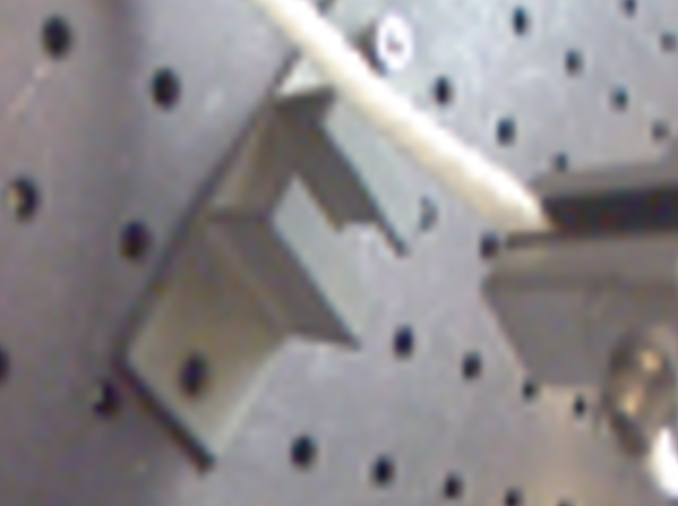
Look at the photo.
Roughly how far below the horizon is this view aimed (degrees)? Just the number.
53
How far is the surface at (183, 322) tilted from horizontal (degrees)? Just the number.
1
